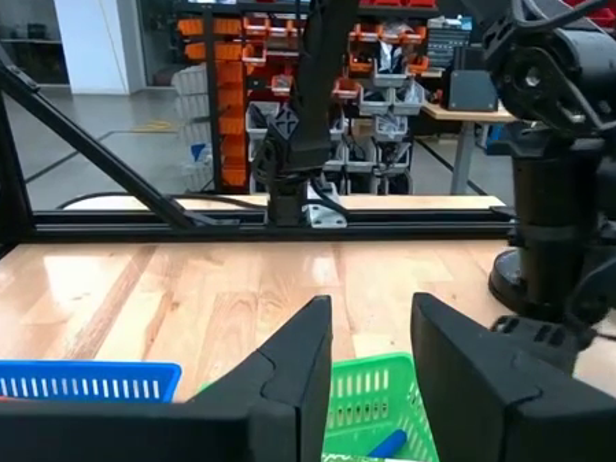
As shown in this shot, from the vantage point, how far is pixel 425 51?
2.074 meters

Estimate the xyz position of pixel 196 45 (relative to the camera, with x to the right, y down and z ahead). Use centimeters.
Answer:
(-59.4, -99.4, 241.7)

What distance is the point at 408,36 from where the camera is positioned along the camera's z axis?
1982mm

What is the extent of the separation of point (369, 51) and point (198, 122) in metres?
1.129

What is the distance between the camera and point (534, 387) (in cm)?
6.0

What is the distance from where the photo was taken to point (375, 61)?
2.016m

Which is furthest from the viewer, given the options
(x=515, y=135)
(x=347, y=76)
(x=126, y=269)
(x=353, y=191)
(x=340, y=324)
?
(x=353, y=191)

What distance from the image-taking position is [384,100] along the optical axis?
81.59 inches

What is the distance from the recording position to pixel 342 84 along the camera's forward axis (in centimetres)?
209.8

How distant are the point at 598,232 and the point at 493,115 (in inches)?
78.96

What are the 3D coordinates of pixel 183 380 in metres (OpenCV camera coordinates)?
(-0.105, 0.126, 0.377)

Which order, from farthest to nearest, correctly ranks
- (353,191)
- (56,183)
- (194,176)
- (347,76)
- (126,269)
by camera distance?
(56,183)
(194,176)
(353,191)
(347,76)
(126,269)

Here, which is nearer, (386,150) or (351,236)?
(351,236)

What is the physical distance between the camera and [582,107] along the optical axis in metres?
0.261

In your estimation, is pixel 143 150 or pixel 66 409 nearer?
pixel 66 409

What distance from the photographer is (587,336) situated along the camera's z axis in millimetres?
308

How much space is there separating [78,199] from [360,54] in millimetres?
1640

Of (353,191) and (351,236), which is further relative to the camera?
(353,191)

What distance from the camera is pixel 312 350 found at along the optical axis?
7.4 centimetres

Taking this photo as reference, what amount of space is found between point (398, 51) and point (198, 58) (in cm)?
110.5

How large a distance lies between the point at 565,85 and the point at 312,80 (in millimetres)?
293

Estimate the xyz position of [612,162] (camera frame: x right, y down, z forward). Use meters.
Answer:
(0.182, -0.041, 0.257)

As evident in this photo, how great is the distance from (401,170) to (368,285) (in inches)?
71.05
